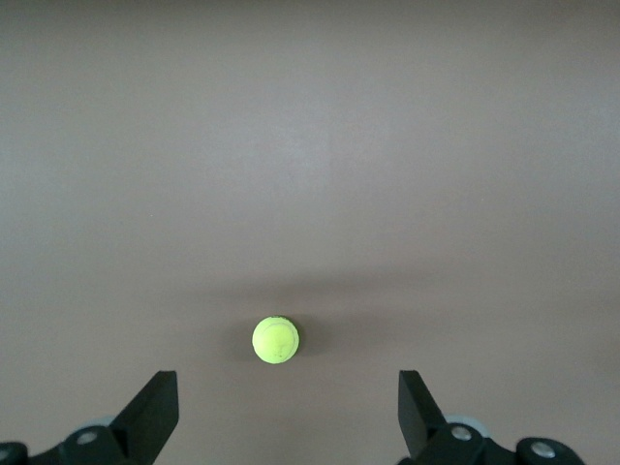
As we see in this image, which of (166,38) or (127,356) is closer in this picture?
(166,38)

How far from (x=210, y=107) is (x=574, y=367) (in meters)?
0.684

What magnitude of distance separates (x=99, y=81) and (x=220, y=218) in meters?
0.256

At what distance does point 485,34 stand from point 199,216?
0.487 m

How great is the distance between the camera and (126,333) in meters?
0.570

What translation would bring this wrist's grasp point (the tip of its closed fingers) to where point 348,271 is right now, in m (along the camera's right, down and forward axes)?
(0.064, -0.009, 0.405)

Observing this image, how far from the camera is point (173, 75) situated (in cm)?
52.9

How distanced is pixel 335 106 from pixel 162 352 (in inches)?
17.76

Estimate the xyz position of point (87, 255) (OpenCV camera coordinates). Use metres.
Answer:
(-0.336, 0.028, 0.556)

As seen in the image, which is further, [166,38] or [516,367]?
[516,367]

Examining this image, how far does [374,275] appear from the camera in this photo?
1.873 feet

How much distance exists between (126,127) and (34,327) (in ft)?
1.103

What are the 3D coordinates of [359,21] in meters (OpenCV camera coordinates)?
(0.066, -0.301, 0.523)

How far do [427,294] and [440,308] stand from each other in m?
0.029

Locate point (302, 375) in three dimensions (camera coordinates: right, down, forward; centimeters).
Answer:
(-1.6, 21.6, 58.3)

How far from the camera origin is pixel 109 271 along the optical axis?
56.0 centimetres

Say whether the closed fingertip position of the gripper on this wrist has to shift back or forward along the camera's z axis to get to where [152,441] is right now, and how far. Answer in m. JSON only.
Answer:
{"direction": "back", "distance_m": 0.034}

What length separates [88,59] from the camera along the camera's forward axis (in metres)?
0.524

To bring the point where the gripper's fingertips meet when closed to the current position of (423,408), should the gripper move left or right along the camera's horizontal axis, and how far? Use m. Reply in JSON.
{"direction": "right", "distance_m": 0.046}

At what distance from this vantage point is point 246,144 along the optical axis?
1.783 ft

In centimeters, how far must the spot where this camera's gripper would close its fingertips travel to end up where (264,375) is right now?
44.8

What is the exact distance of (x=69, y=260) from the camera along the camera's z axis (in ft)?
1.826

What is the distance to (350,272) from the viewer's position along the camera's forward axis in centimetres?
57.0

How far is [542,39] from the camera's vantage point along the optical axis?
527 mm
